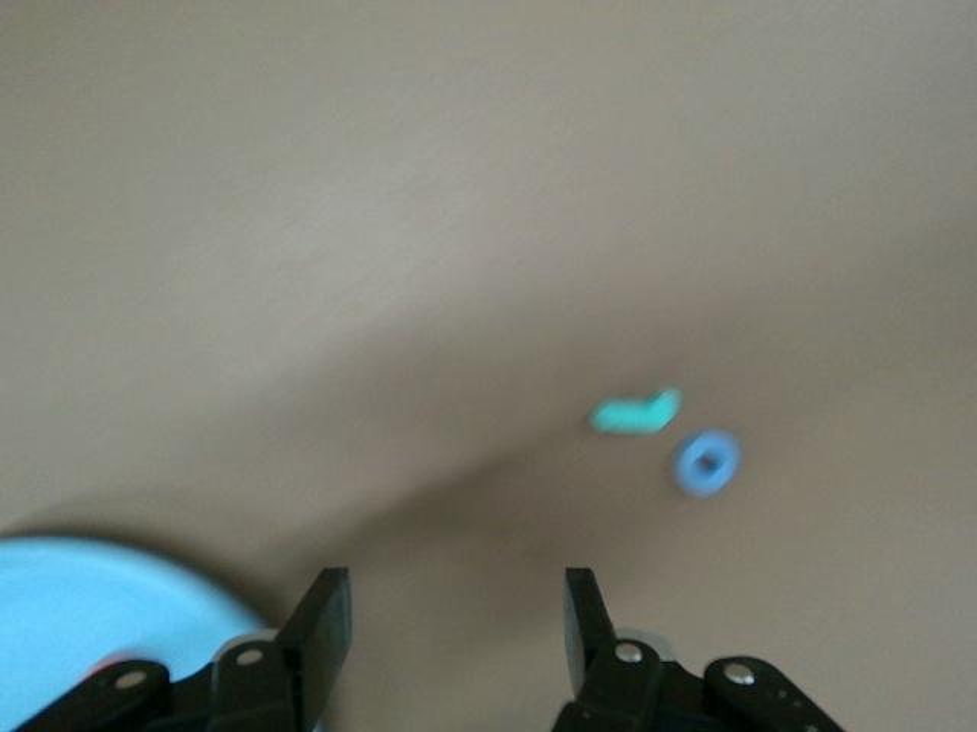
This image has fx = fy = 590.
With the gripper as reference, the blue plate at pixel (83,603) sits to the left.
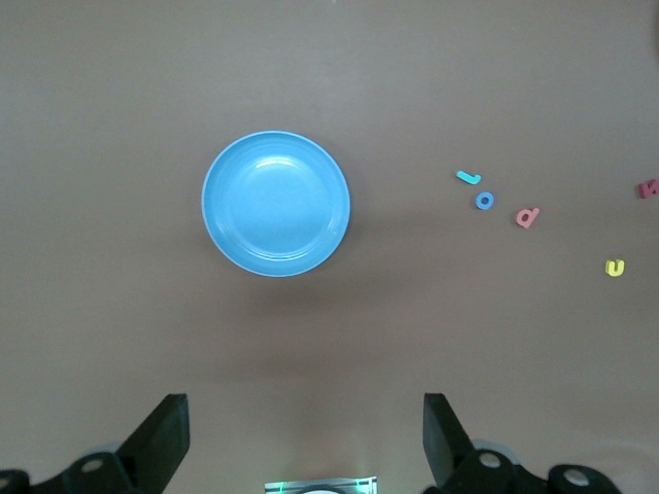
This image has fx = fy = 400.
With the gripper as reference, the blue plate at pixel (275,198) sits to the left.
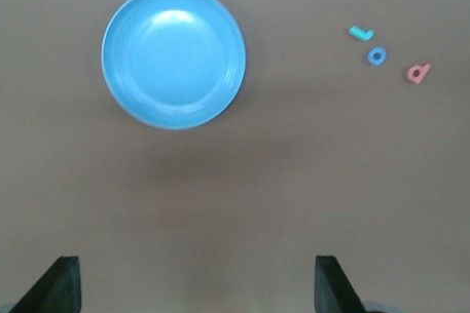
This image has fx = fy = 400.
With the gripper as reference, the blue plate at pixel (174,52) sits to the left.
